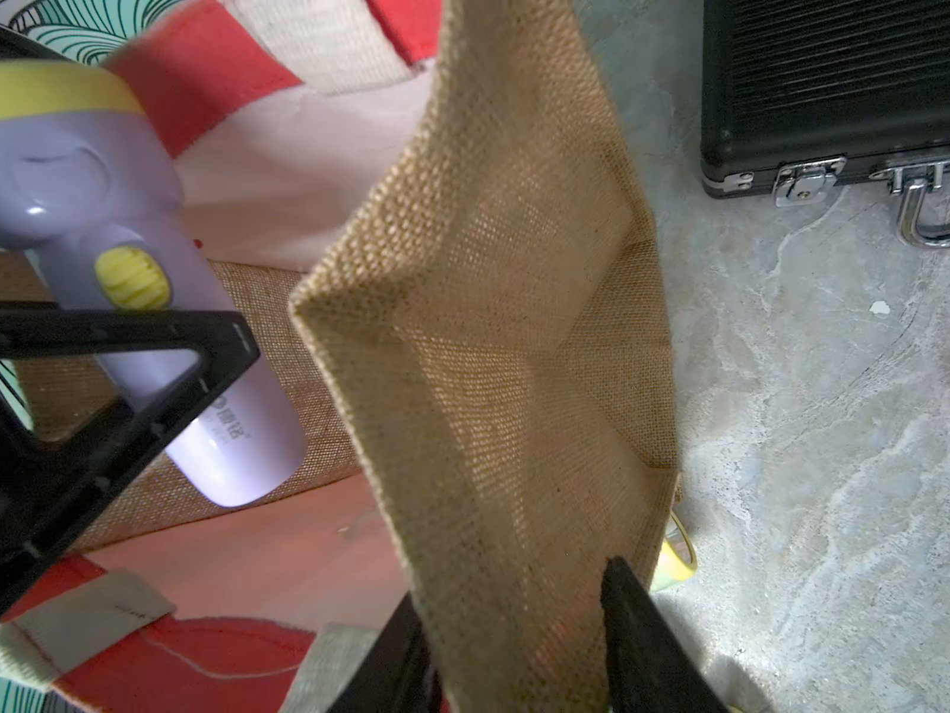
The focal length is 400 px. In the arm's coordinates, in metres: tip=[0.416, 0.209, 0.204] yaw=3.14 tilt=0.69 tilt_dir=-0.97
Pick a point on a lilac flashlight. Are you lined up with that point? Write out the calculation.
Lilac flashlight: at (123, 277)
Spot straight below the gripper: (641, 458)
Error right in the image ~ -0.107 m
Error up in the image ~ 0.071 m
Image right, in the arm's axes = (cos(yaw), sin(yaw)) = (cos(3.14), sin(3.14)) = (-1.000, 0.002)
Image up, in the arm's axes = (-sin(yaw), cos(yaw)) = (-0.002, -1.000)
Move = error right * image right + error up * image up = -0.107 * (-1.000, 0.002) + 0.071 * (-0.002, -1.000) = (0.107, -0.071) m
Goal = tip + move = (0.416, 0.209) + (0.107, -0.071) = (0.523, 0.138) m
Distance to move = sqrt(0.107**2 + (-0.071)**2) = 0.128 m
Lined up (within 0.02 m)? 0.128 >= 0.02, so no
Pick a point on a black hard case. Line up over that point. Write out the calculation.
Black hard case: at (895, 81)
Spot straight below the gripper: (641, 458)
Error right in the image ~ 0.124 m
Error up in the image ~ 0.175 m
Image right, in the arm's axes = (cos(yaw), sin(yaw)) = (cos(3.14), sin(3.14)) = (-1.000, 0.002)
Image up, in the arm's axes = (-sin(yaw), cos(yaw)) = (-0.002, -1.000)
Move = error right * image right + error up * image up = 0.124 * (-1.000, 0.002) + 0.175 * (-0.002, -1.000) = (-0.124, -0.175) m
Goal = tip + move = (0.416, 0.209) + (-0.124, -0.175) = (0.292, 0.034) m
Distance to move = sqrt((-0.124)**2 + (-0.175)**2) = 0.214 m
Lined up already (within 0.02 m)? 0.214 >= 0.02, so no
